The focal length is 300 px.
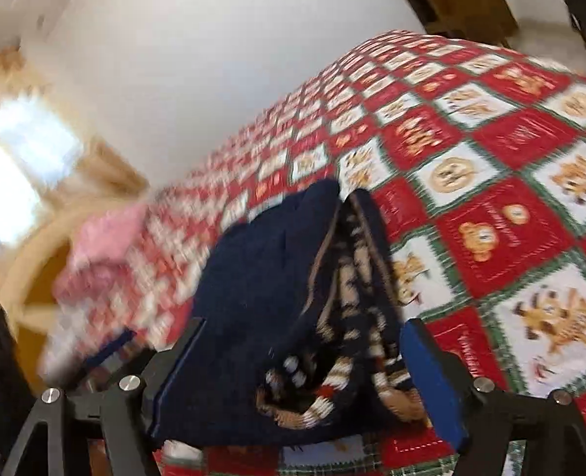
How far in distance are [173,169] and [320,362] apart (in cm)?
243.3

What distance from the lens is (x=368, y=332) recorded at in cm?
19.3

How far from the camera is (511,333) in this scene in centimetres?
14.6

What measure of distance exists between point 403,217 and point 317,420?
0.20 meters

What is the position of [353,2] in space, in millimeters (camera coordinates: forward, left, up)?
(1659, -413, 1713)

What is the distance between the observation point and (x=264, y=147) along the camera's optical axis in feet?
2.75

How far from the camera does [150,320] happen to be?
22.95 inches

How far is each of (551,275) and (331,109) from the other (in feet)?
2.12

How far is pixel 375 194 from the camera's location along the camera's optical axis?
343 mm

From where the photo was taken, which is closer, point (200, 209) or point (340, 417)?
point (340, 417)

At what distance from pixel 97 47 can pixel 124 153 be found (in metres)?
0.98

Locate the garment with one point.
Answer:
[282,296]

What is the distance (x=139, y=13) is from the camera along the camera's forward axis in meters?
1.60

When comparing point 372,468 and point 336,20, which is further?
point 336,20

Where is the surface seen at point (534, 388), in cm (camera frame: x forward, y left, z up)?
(11.5, -13.9, -8.7)

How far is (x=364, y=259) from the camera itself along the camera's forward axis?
0.812 feet

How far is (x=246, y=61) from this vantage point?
1908mm

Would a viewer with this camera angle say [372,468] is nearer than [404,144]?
Yes
